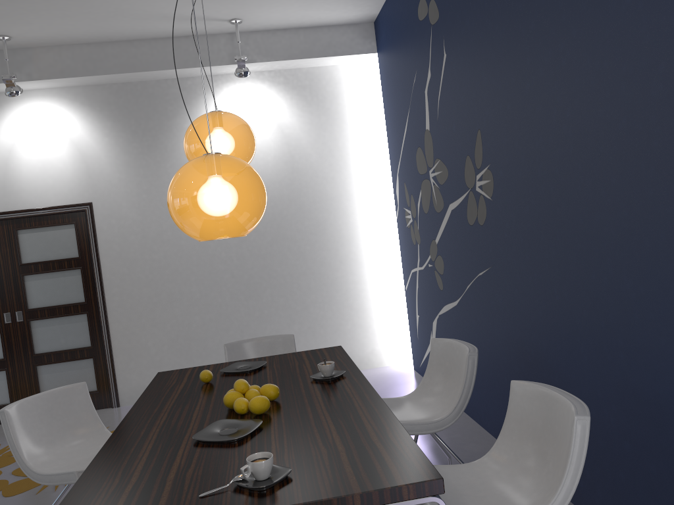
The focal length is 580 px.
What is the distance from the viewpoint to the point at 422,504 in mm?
2157

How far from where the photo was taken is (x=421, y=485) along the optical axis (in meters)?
1.63

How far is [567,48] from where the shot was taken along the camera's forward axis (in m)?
2.48

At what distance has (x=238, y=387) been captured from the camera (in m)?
2.57

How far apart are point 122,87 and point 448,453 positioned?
15.1 ft

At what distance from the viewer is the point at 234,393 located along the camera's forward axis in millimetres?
2530

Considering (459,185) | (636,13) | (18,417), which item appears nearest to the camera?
(636,13)

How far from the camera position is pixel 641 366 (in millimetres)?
2247

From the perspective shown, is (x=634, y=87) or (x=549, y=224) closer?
(x=634, y=87)

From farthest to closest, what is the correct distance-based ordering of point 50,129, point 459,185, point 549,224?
point 50,129 > point 459,185 > point 549,224

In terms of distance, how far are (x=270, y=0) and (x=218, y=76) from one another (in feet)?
3.95

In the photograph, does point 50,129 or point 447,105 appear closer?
point 447,105

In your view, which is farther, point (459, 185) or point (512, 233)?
point (459, 185)

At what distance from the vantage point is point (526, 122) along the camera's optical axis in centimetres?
292

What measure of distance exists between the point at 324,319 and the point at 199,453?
13.3 ft

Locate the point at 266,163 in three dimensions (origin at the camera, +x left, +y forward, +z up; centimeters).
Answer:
(72, 598, 91)

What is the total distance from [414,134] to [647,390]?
3.10m

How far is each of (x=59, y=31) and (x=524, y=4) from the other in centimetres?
409

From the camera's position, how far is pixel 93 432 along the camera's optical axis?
332cm

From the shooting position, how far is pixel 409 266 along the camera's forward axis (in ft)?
18.3

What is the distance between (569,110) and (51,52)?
4.80 m

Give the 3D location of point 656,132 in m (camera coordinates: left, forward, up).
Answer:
(-1.10, 2.00, 0.41)

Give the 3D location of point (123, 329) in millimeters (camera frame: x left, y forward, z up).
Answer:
(2133, 5829, -766)
